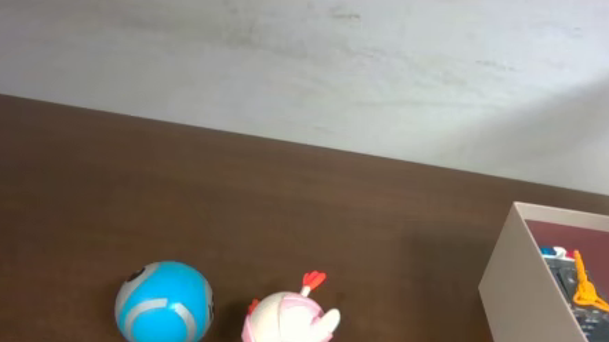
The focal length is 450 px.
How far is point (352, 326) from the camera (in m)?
0.347
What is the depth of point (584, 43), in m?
0.541
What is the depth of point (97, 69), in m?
0.582
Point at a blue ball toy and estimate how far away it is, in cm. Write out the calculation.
Position in the image: (166, 298)
Edge pixels: (116, 307), (211, 307)
Span in pixels = 211 - 116 = 95 px
Real span ≈ 5.5 cm
Depth = focal length × real span / span in pixels = 450 × 5.5 / 95 = 26.1 cm
